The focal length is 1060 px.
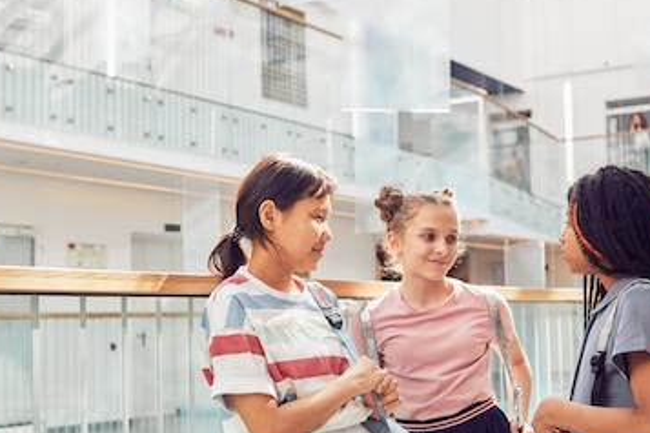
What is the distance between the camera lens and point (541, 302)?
3657 millimetres

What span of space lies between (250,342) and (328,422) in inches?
7.7

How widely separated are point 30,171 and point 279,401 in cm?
957

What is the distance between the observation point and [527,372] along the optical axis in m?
2.45

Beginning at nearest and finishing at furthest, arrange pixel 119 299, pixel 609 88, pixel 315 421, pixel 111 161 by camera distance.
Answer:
pixel 315 421, pixel 119 299, pixel 111 161, pixel 609 88

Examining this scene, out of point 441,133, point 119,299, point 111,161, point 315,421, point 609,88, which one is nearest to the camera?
point 315,421

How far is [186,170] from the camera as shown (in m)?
11.3

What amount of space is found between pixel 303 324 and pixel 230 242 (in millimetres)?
223

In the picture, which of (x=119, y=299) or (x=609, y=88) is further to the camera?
(x=609, y=88)

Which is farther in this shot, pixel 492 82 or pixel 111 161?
pixel 492 82

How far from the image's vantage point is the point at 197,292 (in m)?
2.15

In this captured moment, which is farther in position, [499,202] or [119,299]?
[499,202]

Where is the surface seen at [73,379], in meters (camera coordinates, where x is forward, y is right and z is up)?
(2.52, -0.60, -0.39)

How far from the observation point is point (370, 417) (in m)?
1.81

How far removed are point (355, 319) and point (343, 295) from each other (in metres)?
0.20

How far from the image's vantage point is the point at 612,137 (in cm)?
1696

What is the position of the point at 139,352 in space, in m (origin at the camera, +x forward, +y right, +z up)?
(2.25, -0.40, -0.29)

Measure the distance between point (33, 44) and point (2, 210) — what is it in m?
1.79

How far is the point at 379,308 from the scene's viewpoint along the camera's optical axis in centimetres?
235

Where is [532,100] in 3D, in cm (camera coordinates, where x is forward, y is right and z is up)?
(2085, 405, 225)

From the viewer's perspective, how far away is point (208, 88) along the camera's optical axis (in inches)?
460

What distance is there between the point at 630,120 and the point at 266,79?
32.0 ft

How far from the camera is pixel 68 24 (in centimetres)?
1026
